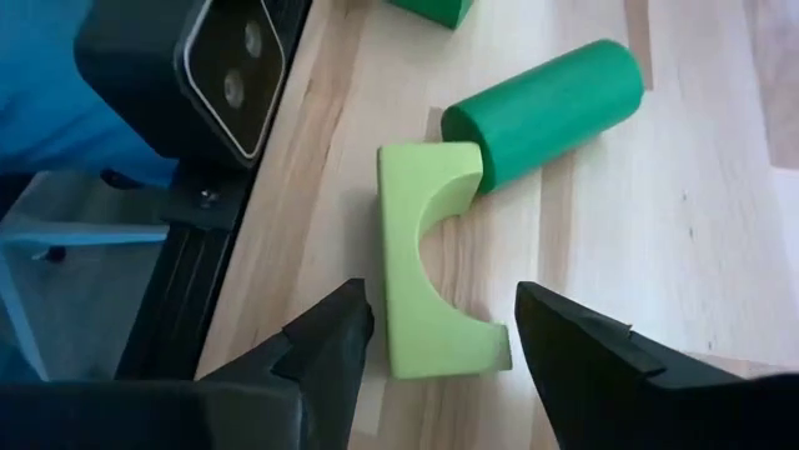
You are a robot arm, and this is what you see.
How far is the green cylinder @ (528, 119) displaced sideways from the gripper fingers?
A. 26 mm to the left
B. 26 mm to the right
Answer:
B
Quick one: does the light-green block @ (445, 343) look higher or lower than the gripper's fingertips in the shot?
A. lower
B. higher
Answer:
A
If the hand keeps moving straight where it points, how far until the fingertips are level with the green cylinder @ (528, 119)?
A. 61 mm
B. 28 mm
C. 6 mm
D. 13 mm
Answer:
B
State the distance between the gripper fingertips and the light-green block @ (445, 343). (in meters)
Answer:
0.015 m
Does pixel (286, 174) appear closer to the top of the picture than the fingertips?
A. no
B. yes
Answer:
B
